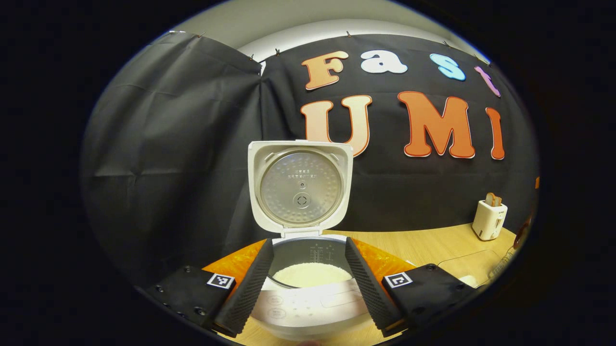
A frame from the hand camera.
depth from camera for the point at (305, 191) The depth is 361 mm.
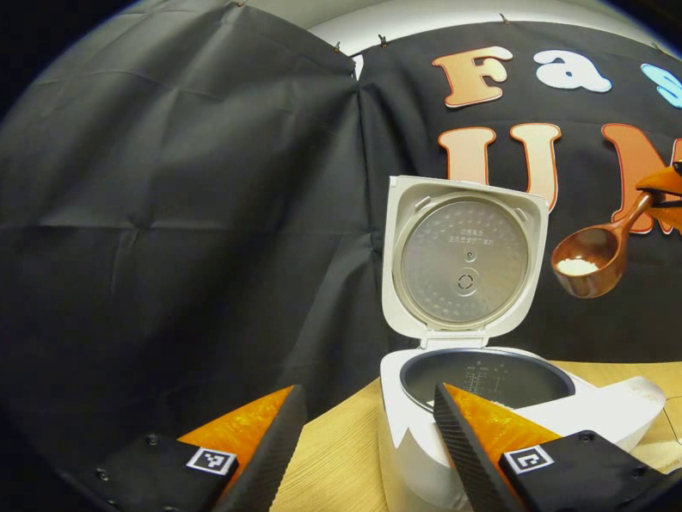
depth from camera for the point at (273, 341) The depth is 647 mm.
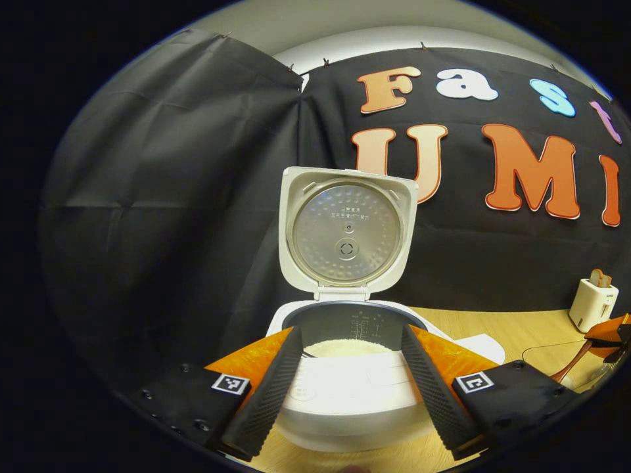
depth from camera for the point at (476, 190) The depth is 467 mm.
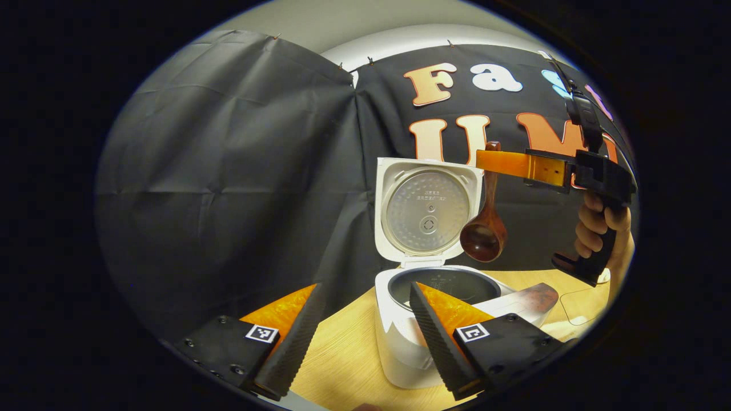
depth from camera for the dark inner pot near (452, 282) The depth is 347 mm.
